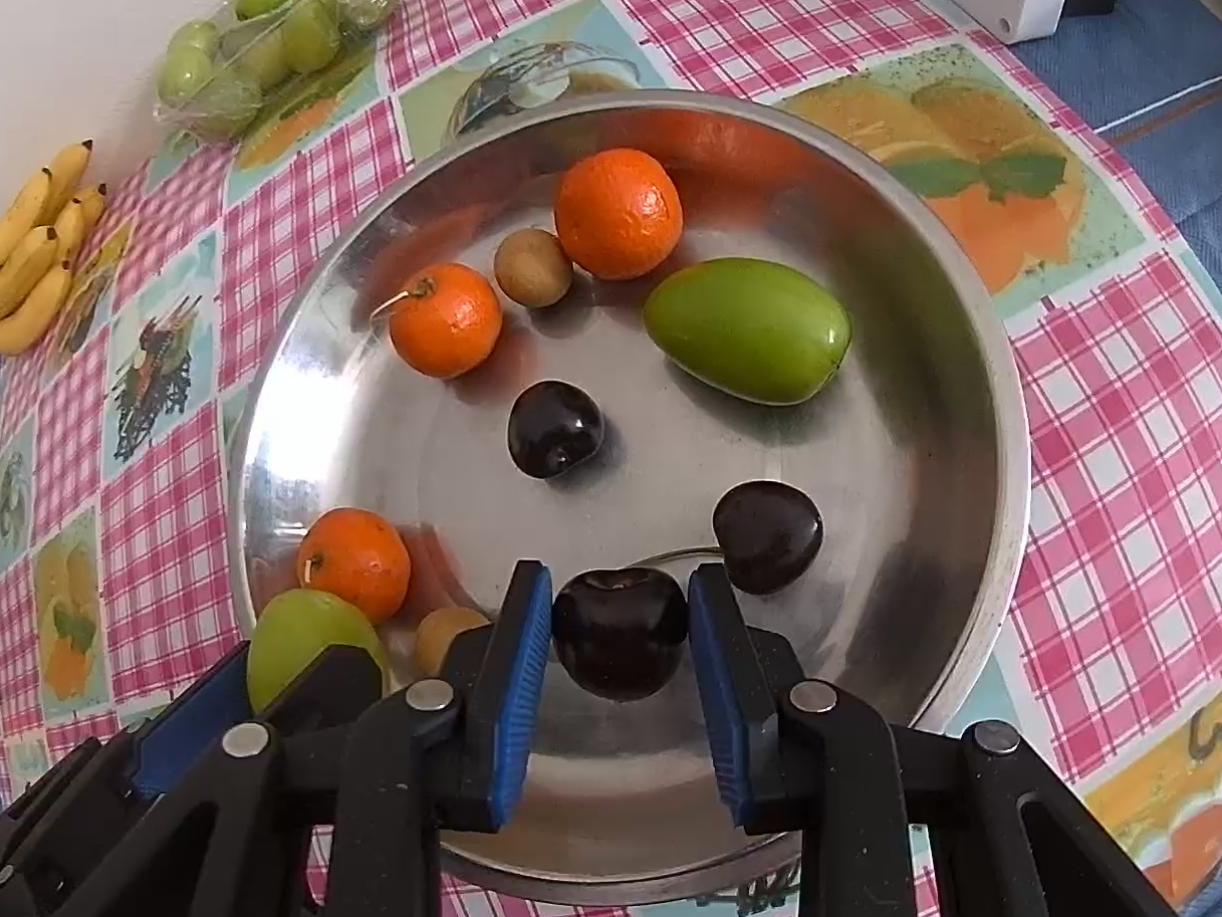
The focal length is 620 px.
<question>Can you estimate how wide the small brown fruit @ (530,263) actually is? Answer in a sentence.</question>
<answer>The small brown fruit @ (530,263) is approximately 0.9 inches in width.</answer>
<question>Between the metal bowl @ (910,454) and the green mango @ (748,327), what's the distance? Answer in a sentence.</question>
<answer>The distance from the metal bowl @ (910,454) to the green mango @ (748,327) is 2.1 inches.</answer>
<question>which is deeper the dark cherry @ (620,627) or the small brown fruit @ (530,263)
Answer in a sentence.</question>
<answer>Between the dark cherry @ (620,627) and the small brown fruit @ (530,263), the object deeper in the scene is the small brown fruit.</answer>
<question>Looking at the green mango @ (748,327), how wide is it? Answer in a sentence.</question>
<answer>The width across the green mango @ (748,327) works out to 1.4 inches.</answer>
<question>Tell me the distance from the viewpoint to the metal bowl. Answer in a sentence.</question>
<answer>The range from the camera to the metal bowl is 5.8 inches.</answer>
